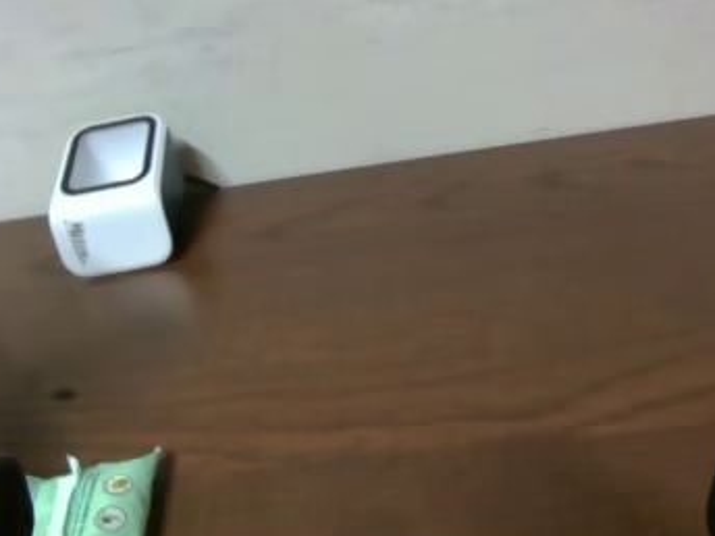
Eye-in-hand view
camera-to-surface at 605,406 distance: 319 mm
camera-to-surface at 169,36 distance: 562 mm
camera-to-surface at 377,393 distance: 356 mm
camera-to-surface at 115,408 distance: 386 mm
camera-to-surface at 204,528 distance: 302 mm
